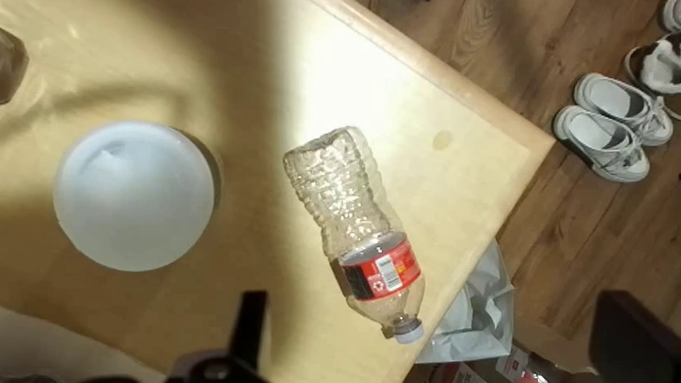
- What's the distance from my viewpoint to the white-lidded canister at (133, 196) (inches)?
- It's roughly 12.8in from the lens.
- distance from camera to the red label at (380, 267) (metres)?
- 0.521m, roughly.
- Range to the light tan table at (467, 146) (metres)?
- 0.565m or so.
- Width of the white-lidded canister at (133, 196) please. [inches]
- About 3.3in, judging by the image.
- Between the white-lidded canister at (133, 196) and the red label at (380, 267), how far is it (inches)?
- Close to 9.9in.
